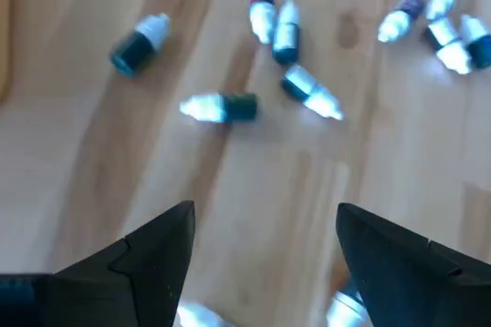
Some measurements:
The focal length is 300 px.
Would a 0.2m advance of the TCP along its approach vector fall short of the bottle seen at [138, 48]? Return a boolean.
false
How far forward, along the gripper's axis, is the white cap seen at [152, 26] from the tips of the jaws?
11.2cm
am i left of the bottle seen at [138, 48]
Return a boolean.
false
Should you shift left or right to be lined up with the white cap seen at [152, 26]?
left
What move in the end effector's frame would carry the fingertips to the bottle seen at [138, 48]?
left 7.7cm, up 6.3cm, forward 10.2cm
